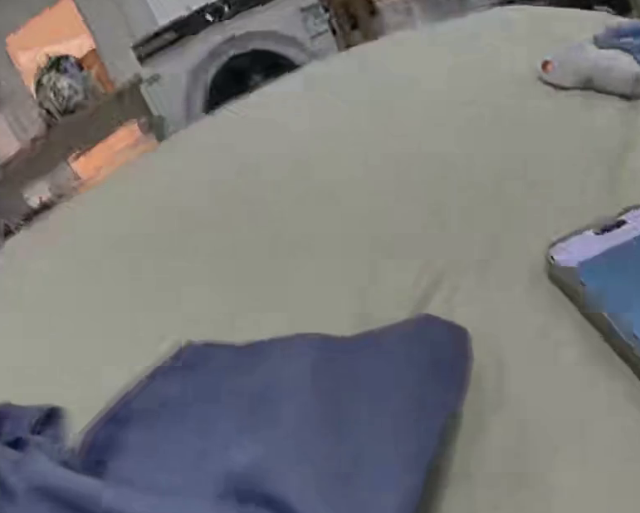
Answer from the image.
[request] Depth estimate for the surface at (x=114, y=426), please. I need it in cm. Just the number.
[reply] 21.8
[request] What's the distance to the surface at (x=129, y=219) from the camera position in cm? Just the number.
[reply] 58.6
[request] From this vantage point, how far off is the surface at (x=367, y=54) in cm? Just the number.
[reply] 90.3
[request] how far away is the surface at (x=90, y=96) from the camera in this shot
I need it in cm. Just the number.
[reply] 161.0
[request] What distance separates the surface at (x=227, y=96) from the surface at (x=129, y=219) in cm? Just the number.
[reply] 104.3
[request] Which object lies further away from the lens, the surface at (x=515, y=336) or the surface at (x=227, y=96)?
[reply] surface at (x=227, y=96)
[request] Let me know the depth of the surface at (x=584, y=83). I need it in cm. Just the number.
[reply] 36.8
